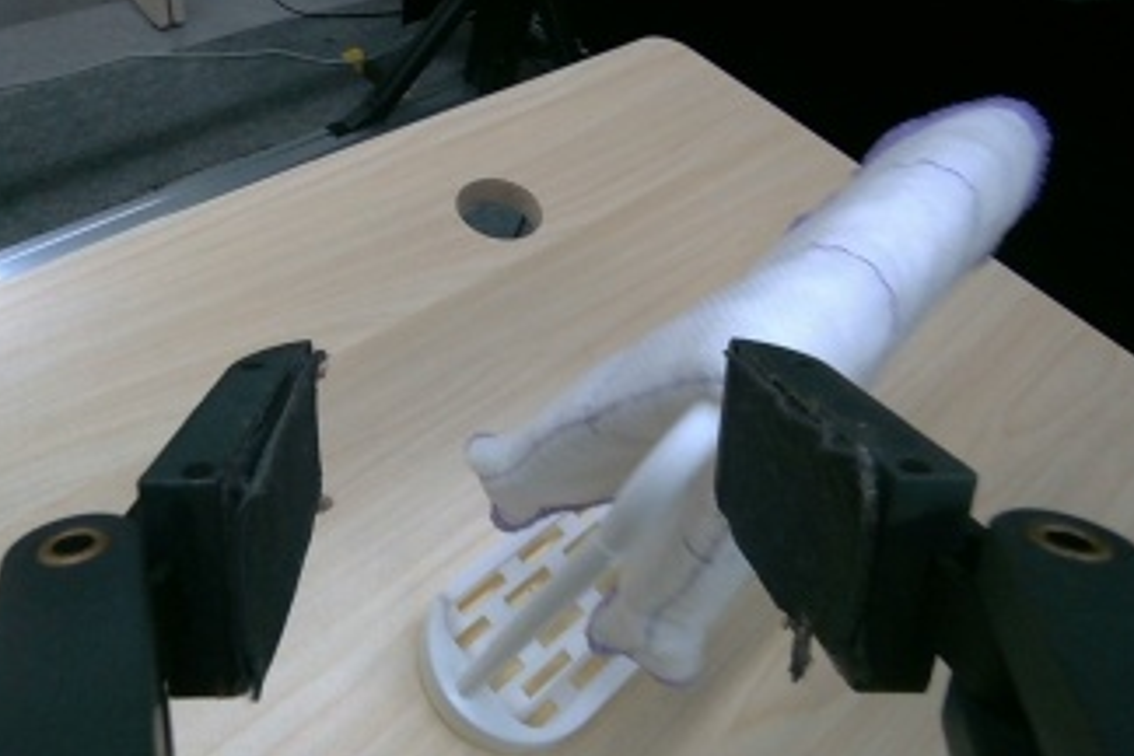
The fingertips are twenty centimetres off the work surface.
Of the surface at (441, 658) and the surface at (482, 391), the surface at (441, 658) is higher.
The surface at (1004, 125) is twenty centimetres above the work surface.
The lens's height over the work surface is twenty-nine centimetres.
